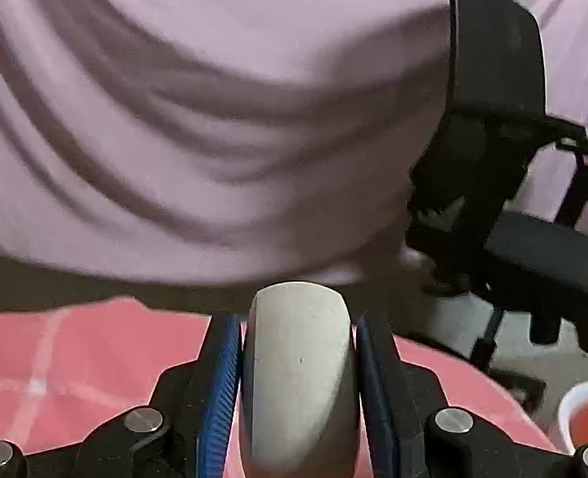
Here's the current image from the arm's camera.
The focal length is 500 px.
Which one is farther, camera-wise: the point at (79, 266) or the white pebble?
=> The point at (79, 266)
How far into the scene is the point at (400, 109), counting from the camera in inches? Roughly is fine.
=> 41 in
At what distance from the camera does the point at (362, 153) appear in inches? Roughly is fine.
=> 41 in
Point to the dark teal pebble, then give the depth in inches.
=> Dark teal pebble not found
